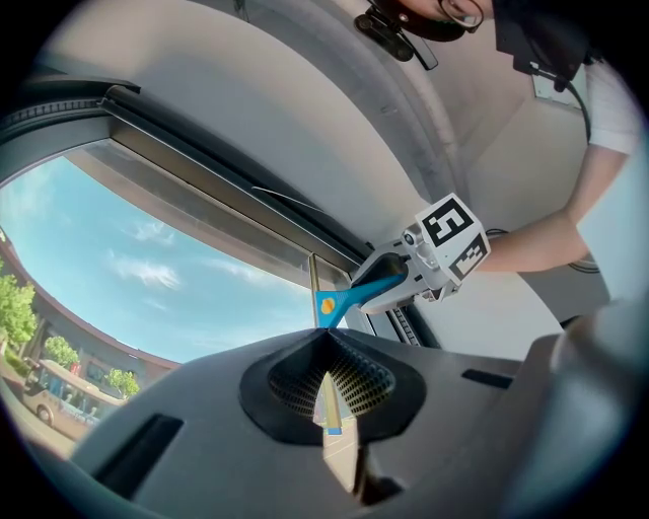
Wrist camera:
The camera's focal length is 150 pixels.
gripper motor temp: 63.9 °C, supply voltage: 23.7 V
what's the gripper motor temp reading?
The gripper motor is at 63.9 °C.
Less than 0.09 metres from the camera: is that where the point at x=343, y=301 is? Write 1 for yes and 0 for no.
0
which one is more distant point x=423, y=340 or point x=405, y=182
point x=405, y=182
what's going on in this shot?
A fisheye gripper view shows a blue tool with an orange dot near a window, with a person's arm and a device carrying black-and-white markers on the right.
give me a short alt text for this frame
Wrist-camera view beside a window, with someone's arm in frame.
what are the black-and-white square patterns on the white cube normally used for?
Visual tracking and pose estimation
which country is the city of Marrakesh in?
Morocco
